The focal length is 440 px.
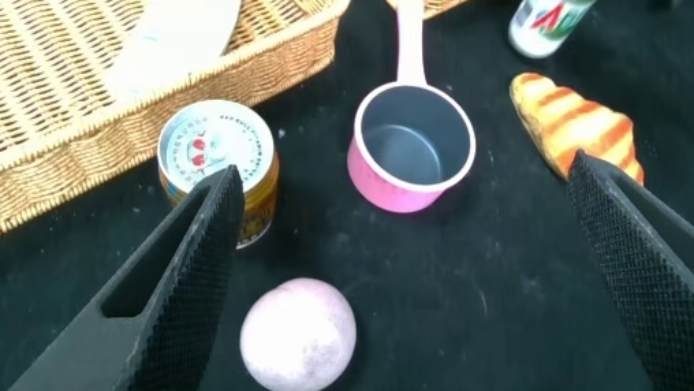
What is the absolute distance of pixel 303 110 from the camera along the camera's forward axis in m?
0.361

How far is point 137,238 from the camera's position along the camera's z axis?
0.300 m

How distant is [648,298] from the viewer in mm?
87

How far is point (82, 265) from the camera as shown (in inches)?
11.36

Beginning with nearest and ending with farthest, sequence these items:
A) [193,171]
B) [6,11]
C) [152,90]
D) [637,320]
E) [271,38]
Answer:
[637,320] → [193,171] → [152,90] → [271,38] → [6,11]

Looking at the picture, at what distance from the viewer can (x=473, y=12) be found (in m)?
0.438

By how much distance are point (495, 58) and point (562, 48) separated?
0.083m

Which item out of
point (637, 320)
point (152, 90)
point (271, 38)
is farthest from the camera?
point (271, 38)

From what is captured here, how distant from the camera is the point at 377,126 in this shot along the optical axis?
350mm

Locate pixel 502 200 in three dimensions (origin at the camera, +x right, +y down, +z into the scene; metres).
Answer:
(0.130, 0.004, 0.362)

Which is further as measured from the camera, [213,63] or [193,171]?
[213,63]

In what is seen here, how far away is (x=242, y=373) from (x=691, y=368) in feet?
0.836

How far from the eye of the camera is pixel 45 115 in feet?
1.024

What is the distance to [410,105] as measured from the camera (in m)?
0.338

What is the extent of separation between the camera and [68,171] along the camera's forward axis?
27.7 centimetres

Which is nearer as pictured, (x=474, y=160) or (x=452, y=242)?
(x=452, y=242)

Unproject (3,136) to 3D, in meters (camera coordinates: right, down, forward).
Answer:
(-0.228, -0.040, 0.302)

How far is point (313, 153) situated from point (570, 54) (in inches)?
11.70

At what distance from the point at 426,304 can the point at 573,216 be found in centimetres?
15.8

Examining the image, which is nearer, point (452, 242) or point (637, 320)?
point (637, 320)

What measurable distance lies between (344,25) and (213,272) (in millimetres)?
347

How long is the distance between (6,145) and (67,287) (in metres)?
0.106

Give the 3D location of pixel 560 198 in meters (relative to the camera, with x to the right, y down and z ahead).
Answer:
(0.186, 0.003, 0.373)
